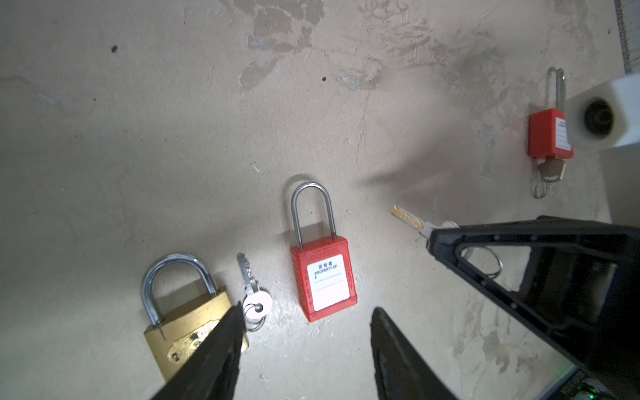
Prompt: If the red padlock near (321, 259) and the shackle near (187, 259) were accidentally swapped, on which side of the shackle would the red padlock near (321, 259) then be, left or right?
Response: left

Prompt: To measure how far the brass padlock near (176, 332) is from the gripper, holding the tape's zero end at the gripper, which way would the tape run as seen from the camera, left or right?
Response: left

Prompt: Moving the shackle away from the photo's centre by pulling: which side is the puller on, left or right?
Response: left

Prompt: Suppose the image is rotated so its left edge becomes the top edge. Would the red padlock near (321, 259) be below or above the brass padlock near (176, 332)?
Response: below

